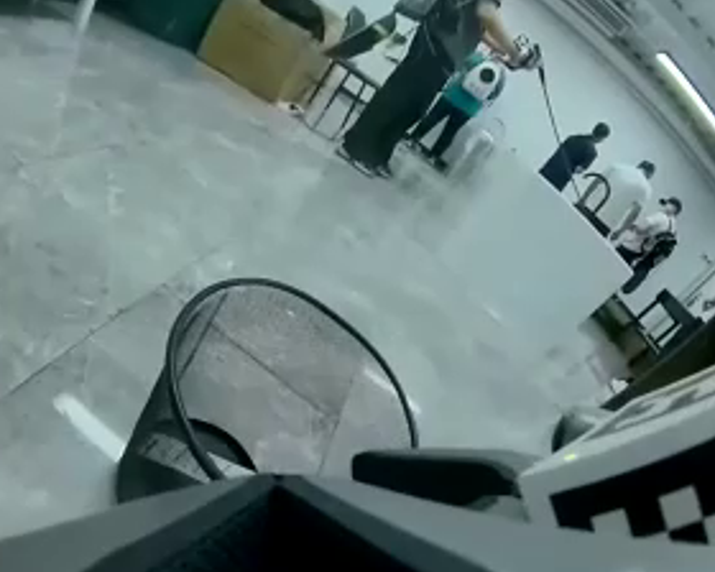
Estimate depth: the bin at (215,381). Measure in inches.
roughly 16.4 inches
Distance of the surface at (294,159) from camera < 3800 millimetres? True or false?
true
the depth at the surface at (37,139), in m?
roughly 0.640 metres
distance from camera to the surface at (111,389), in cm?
roughly 42.7 centimetres
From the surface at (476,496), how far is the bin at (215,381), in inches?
roughly 12.8 inches
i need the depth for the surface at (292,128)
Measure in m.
roughly 1.916 metres
